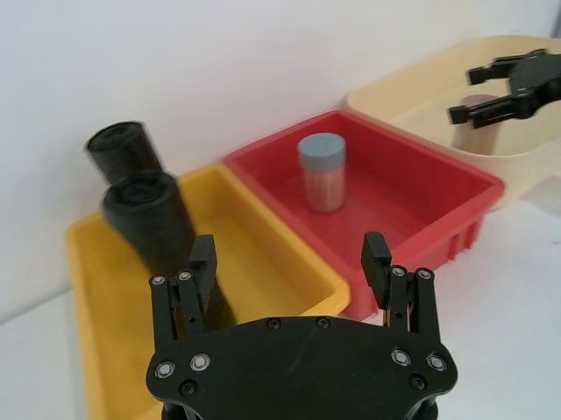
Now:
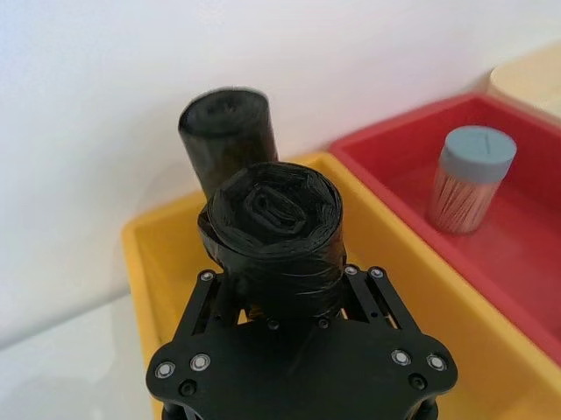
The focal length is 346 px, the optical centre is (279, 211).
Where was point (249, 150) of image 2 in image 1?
[130, 157]
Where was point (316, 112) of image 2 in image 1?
[206, 134]
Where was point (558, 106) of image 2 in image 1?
[417, 115]
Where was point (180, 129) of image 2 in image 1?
[87, 148]
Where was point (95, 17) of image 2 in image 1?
[29, 85]
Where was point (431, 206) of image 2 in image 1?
[305, 195]
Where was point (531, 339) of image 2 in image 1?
[323, 257]
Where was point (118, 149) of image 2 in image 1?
[55, 171]
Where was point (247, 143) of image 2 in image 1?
[128, 152]
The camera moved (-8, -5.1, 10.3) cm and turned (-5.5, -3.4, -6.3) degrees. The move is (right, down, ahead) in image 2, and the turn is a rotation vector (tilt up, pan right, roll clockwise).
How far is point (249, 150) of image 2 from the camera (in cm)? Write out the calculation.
In image 1: (130, 157)
Lens distortion: small
Without the rotation = (130, 157) rotated by (5.5, 3.4, 6.3) degrees = (159, 109)
Disparity in x = 159 - 249 = -90 px
Pixels from centre = 159 - 279 = -120 px
Depth = (focal length * move right - pixels from centre * move ahead) / disparity = (346 * (-8) - (-120) * 10.3) / (-90) = (-2768 - (-1236)) / (-90) = -1532 / (-90) = 17.0 cm
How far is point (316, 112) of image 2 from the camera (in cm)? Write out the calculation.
In image 1: (206, 134)
Lens distortion: small
Without the rotation = (206, 134) rotated by (5.5, 3.4, 6.3) degrees = (236, 93)
Disparity in x = 236 - 316 = -80 px
Pixels from centre = 236 - 279 = -43 px
Depth = (focal length * move right - pixels from centre * move ahead) / disparity = (346 * (-8) - (-43) * 10.3) / (-80) = (-2768 - (-442.9)) / (-80) = -2325.1 / (-80) = 29.1 cm
